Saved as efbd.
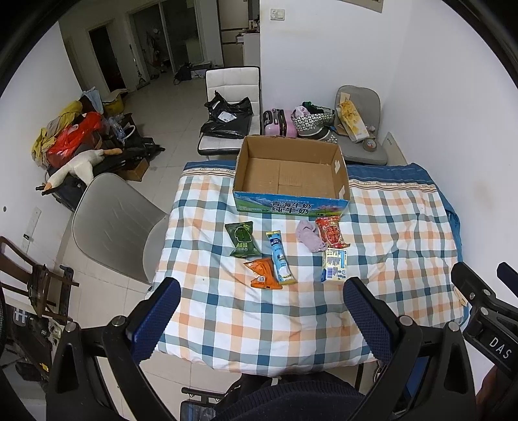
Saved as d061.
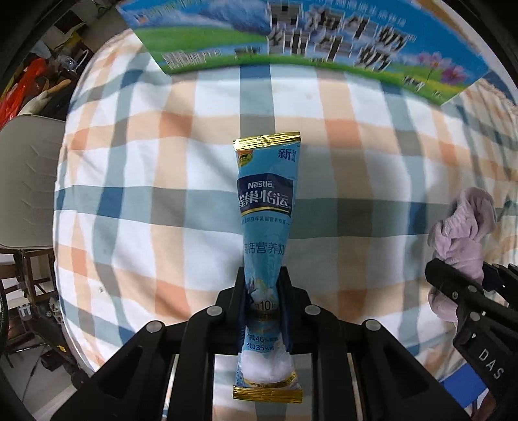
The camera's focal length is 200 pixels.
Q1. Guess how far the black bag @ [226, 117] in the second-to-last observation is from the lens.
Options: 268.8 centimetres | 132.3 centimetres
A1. 132.3 centimetres

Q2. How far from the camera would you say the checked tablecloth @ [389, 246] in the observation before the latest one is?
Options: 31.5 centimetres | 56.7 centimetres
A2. 56.7 centimetres

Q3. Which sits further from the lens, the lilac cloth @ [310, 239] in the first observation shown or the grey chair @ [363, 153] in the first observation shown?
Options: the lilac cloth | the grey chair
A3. the grey chair

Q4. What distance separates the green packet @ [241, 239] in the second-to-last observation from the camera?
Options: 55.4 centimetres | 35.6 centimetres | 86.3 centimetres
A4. 55.4 centimetres

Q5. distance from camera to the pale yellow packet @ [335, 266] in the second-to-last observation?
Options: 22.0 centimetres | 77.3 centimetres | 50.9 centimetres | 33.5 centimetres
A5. 50.9 centimetres

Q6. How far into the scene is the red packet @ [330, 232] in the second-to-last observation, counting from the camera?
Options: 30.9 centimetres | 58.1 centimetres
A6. 58.1 centimetres

